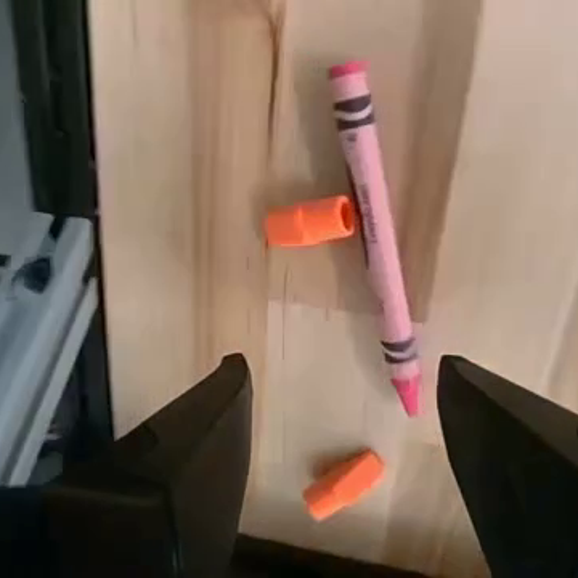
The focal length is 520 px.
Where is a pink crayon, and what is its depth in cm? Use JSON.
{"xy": [352, 98], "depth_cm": 11.8}
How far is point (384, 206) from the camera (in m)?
0.126
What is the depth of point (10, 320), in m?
0.137
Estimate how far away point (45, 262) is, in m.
0.146
